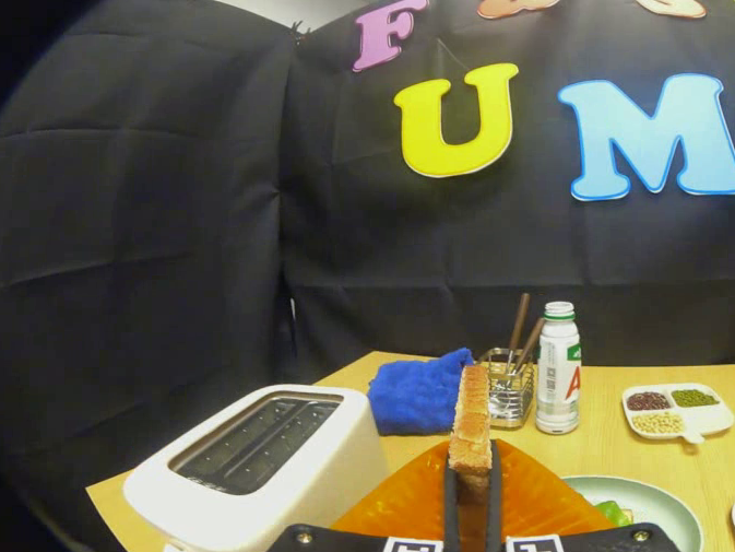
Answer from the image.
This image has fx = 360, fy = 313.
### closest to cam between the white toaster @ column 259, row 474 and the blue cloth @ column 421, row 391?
The white toaster @ column 259, row 474 and the blue cloth @ column 421, row 391 differ in depth, and the closer of them is the white toaster.

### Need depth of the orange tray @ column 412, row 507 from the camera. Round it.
From the viewpoint of this photo, the orange tray @ column 412, row 507 is 3 inches away.

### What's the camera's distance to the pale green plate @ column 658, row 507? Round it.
The distance between the lens and the pale green plate @ column 658, row 507 is 7 inches.

